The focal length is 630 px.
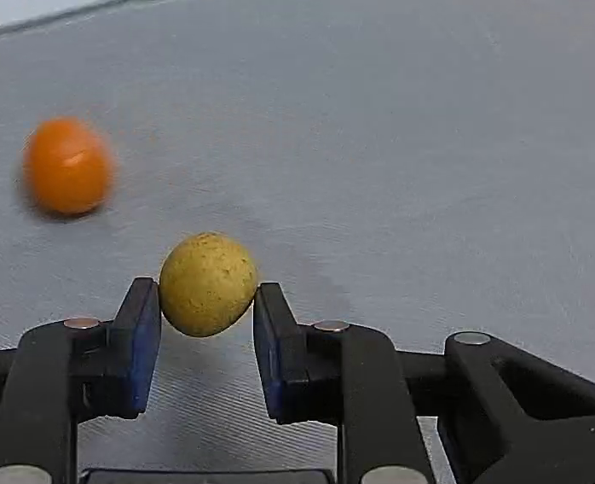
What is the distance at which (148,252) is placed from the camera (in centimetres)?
22.0

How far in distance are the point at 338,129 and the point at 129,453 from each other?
0.177 m

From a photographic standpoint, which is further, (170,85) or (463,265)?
(170,85)

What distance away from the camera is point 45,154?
0.217m

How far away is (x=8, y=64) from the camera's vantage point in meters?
0.296

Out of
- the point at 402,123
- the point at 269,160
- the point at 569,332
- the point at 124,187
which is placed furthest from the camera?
the point at 402,123

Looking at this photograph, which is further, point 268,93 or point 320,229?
point 268,93

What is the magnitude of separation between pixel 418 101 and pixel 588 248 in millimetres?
117

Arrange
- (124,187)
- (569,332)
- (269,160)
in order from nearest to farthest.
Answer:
(569,332) → (124,187) → (269,160)

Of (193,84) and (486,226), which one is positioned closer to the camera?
(486,226)

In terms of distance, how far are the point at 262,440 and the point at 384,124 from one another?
0.172 meters

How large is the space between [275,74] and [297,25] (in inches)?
2.38

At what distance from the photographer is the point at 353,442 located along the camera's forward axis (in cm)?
7.1

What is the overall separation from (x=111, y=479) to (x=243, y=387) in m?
0.126

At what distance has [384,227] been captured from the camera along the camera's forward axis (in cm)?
24.5

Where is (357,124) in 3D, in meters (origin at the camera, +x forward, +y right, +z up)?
(0.293, 0.028, 0.054)

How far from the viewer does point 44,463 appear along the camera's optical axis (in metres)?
0.062

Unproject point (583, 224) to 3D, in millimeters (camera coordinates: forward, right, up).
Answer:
(263, 127, 4)

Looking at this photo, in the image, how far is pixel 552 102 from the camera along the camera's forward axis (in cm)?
33.3

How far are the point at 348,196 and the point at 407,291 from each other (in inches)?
2.02

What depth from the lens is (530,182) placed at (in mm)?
279

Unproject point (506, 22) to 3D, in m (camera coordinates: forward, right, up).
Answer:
(0.402, 0.147, 0.144)

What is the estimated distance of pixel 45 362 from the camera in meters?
0.083
